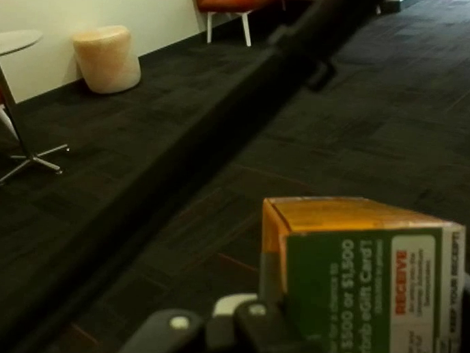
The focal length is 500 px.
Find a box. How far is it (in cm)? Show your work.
Position in the image: (337, 288)
Endpoints: (260, 290), (462, 299)
Span in the image = √((462 − 260)² + (299 − 290)²) = 202 px
Physical span ≈ 5.5 cm
Depth = focal length × physical span ÷ span in the image = 500 × 5.5 ÷ 202 = 13.6 cm
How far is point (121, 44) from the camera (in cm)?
410.2
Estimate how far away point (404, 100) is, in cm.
319.3
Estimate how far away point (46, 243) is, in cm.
237.7
